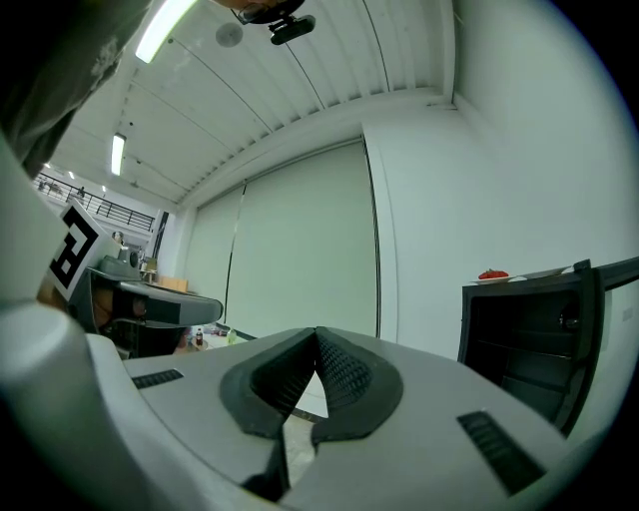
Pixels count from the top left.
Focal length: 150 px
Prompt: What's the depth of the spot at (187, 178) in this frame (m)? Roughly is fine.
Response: 2.2 m

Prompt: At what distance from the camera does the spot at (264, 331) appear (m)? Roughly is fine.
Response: 1.3 m

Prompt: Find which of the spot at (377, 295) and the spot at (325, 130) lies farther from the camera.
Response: the spot at (325, 130)

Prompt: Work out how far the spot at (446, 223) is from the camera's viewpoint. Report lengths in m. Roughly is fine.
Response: 0.7 m

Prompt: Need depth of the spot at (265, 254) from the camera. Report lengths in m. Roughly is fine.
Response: 1.5 m

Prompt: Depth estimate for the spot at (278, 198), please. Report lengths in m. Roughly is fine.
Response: 1.6 m

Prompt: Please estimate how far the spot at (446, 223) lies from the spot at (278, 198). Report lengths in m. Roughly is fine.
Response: 1.6 m

